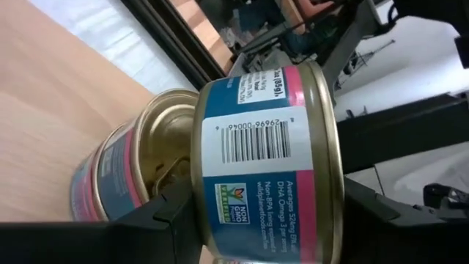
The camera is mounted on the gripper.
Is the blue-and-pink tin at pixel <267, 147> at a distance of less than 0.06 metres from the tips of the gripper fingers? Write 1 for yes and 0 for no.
1

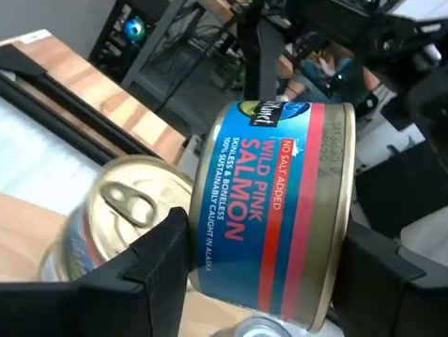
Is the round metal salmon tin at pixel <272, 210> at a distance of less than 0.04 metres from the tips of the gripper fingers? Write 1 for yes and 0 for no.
1

